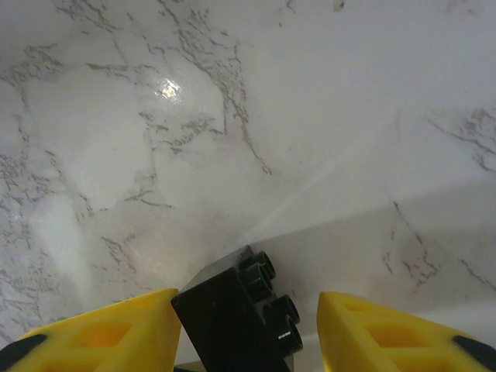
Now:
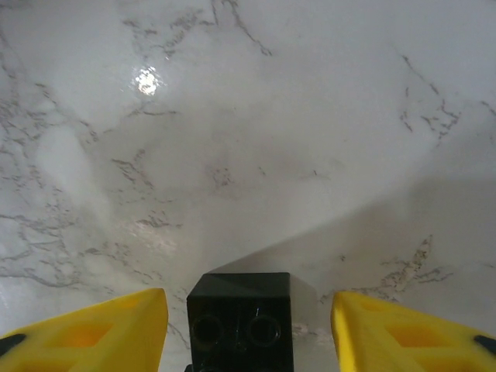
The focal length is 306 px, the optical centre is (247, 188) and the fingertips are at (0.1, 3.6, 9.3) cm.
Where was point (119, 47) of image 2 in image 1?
[131, 135]
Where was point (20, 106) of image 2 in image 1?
[26, 168]
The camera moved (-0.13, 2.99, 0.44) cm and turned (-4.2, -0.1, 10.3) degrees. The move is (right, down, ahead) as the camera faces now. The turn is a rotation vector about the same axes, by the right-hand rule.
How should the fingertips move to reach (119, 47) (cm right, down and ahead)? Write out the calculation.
Match in image 1: (131, 135)
Lens distortion: small
Corrected for the turn = (131, 135) rotated by (4.2, 0.1, -10.3) degrees = (120, 134)
Parallax in y = 134 - 47 = 87 px
Pixels from centre = 134 - 188 = -54 px
Depth = (focal length * move down - pixels from centre * move ahead) / parallax = (306 * 2.99 - (-54) * 0.44) / 87 = (914.94 - (-23.76)) / 87 = 938.7 / 87 = 10.8 cm
Right of the camera = (x - centre x) * depth / focal length = (119 - 247) * 10.8 / 306 = -4.5 cm
Down from the camera = (y - centre y) * depth / focal length = (47 - 188) * 10.8 / 306 = -5.0 cm
Offset = (right, down, depth) - fingertips = (-4.5, -5.0, 10.8) - (0.1, 3.6, 9.3) = (-4.6, -8.6, 1.5) cm
If I closed now, would that point be between the fingertips? no
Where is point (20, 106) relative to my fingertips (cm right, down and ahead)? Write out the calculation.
Match in image 1: (26, 168)
Lens distortion: small
Corrected for the turn = (26, 168) rotated by (4.2, 0.1, -10.3) degrees = (24, 185)
Parallax in y = 185 - 106 = 79 px
Pixels from centre = 185 - 188 = -3 px
Depth = (focal length * move down - pixels from centre * move ahead) / parallax = (306 * 2.99 - (-3) * 0.44) / 79 = (914.94 - (-1.32)) / 79 = 916.26 / 79 = 11.6 cm
Right of the camera = (x - centre x) * depth / focal length = (20 - 247) * 11.6 / 306 = -8.6 cm
Down from the camera = (y - centre y) * depth / focal length = (106 - 188) * 11.6 / 306 = -3.1 cm
Offset = (right, down, depth) - fingertips = (-8.6, -3.1, 11.6) - (0.1, 3.6, 9.3) = (-8.7, -6.7, 2.3) cm
If I closed now, would that point be between the fingertips? no
